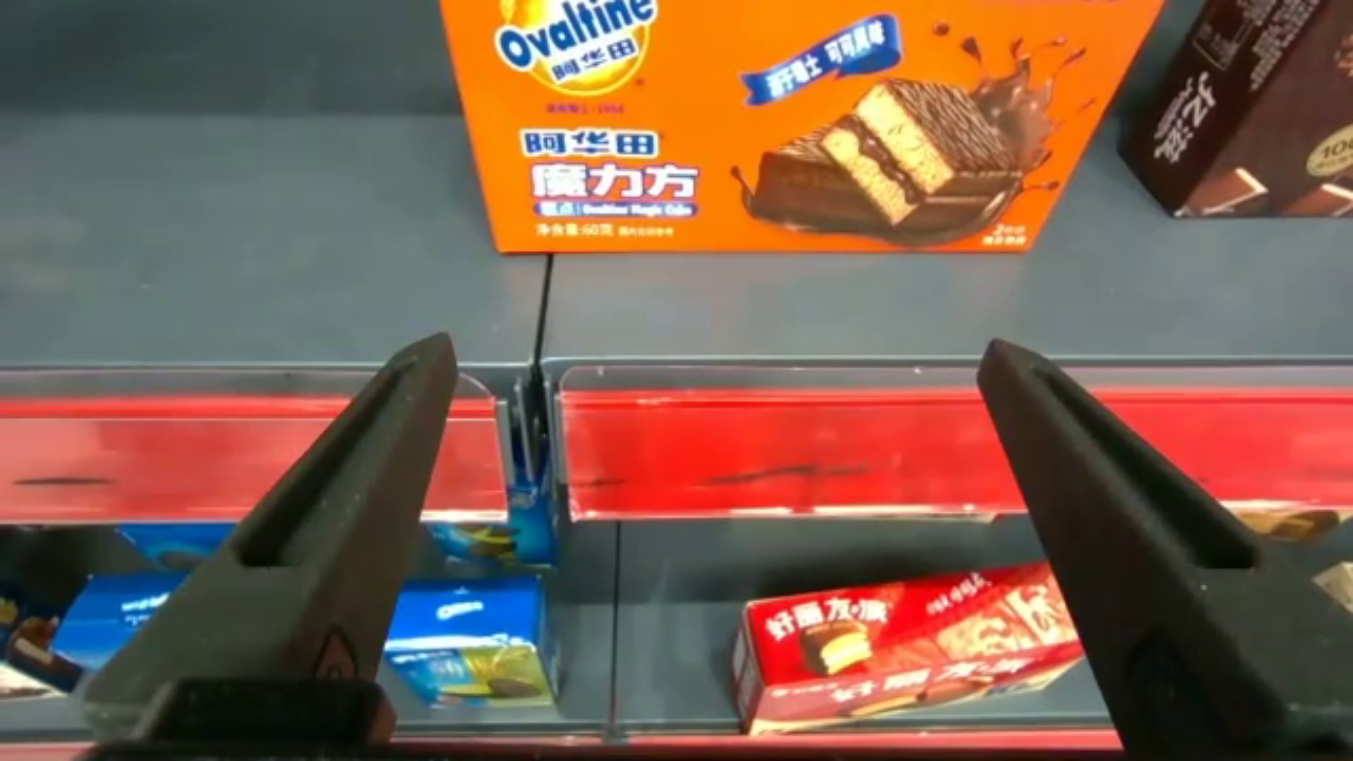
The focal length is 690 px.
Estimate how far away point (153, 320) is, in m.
0.204
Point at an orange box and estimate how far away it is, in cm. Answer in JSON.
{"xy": [698, 125], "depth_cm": 18.3}
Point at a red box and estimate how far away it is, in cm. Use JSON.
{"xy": [857, 654], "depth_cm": 41.7}
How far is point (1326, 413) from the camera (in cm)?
19.0
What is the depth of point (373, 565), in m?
0.087
